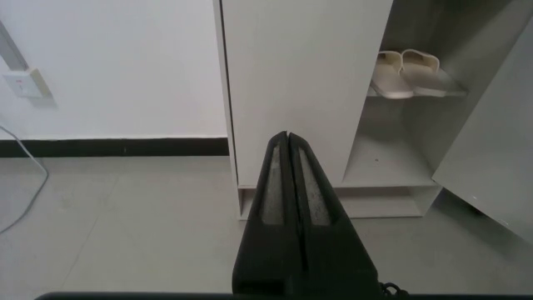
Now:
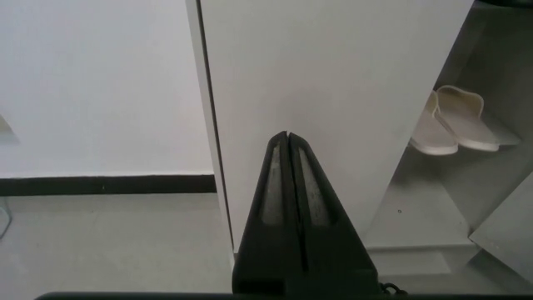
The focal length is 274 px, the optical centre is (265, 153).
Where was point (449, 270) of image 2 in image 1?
[418, 212]
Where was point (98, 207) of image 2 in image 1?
[121, 166]
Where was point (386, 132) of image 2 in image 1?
[352, 72]
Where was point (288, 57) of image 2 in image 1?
[280, 11]
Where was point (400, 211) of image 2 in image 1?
[376, 159]
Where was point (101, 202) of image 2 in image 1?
[123, 162]
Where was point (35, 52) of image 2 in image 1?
[78, 26]
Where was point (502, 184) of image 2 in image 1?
[454, 129]
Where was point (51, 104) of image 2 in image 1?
[87, 72]
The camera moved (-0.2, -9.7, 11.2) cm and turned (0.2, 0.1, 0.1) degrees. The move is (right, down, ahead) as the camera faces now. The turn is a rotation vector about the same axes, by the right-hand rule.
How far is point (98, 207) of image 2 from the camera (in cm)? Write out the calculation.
Match in image 1: (121, 166)
Lens distortion: small
With the camera's turn undone = (121, 166) rotated by (-0.2, -0.1, -0.1) degrees = (120, 167)
Parallax in y = 167 − 207 = -40 px
Pixels from centre = 167 − 153 = 14 px
Depth = (focal length × move down − pixels from centre × move ahead) ÷ parallax = (274 × (-9.7) − 14 × 11.2) ÷ (-40) = (-2657.8 − 156.8) ÷ (-40) = -2814.6 ÷ (-40) = 70.4 cm
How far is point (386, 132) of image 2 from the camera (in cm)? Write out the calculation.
Match in image 1: (352, 72)
Lens distortion: small
With the camera's turn undone = (352, 72) rotated by (-0.2, -0.1, -0.1) degrees = (351, 73)
Parallax in y = 73 − 132 = -59 px
Pixels from centre = 73 − 153 = -80 px
Depth = (focal length × move down − pixels from centre × move ahead) ÷ parallax = (274 × (-9.7) − (-80) × 11.2) ÷ (-59) = (-2657.8 − (-896)) ÷ (-59) = -1761.8 ÷ (-59) = 29.9 cm
